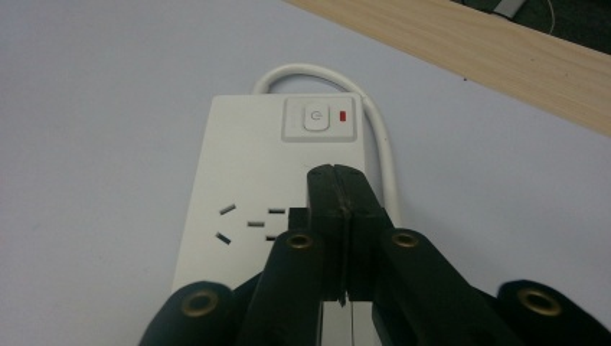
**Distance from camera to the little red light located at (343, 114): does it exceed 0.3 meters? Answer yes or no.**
No

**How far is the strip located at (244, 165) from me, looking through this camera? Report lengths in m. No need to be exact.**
It's about 0.16 meters away.

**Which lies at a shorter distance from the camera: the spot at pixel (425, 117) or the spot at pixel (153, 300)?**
The spot at pixel (153, 300) is nearer.

